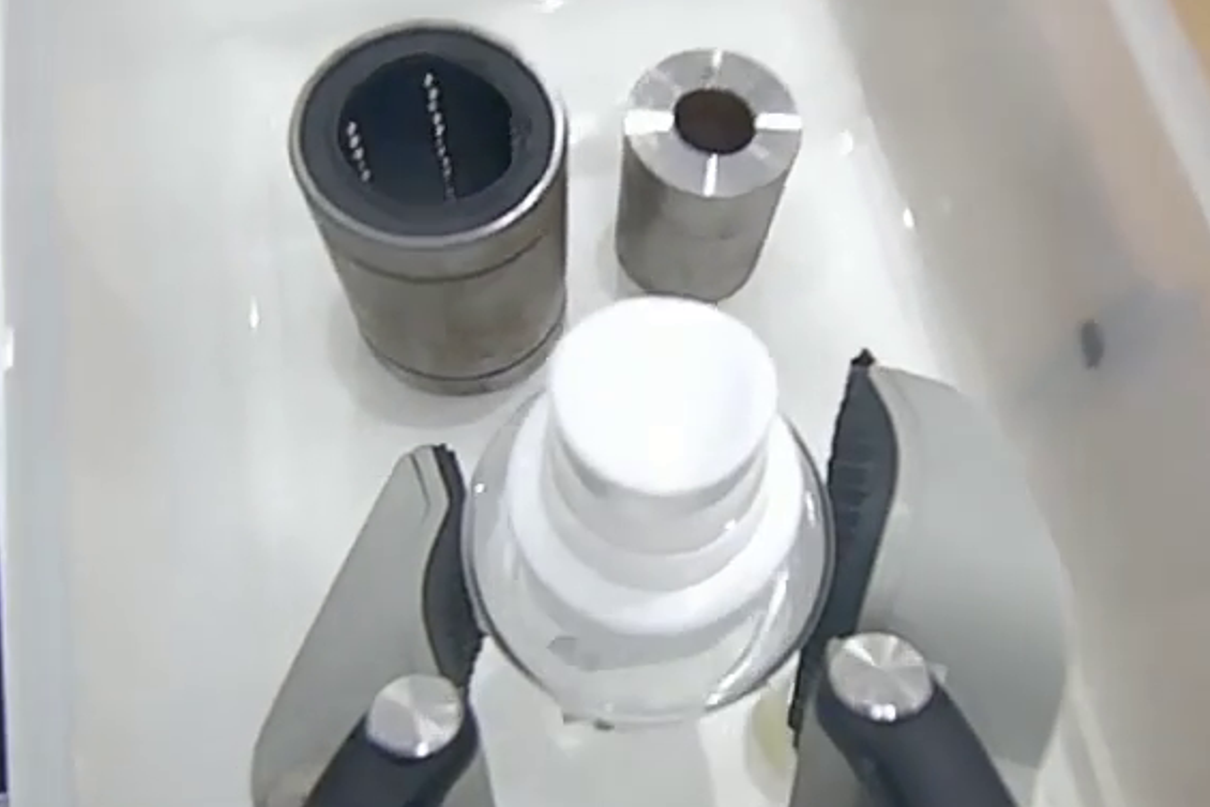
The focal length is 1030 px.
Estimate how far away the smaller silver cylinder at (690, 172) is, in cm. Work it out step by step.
True span ≈ 3.4 cm
Edges: (621, 162), (784, 187)
Span in pixels = √((784 - 621)² + (187 - 162)²) = 165 px
Depth = focal length · true span / span in pixels = 1030 · 3.4 / 165 = 21.2 cm
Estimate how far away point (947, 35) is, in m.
0.238
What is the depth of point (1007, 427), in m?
0.242
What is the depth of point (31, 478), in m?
0.137
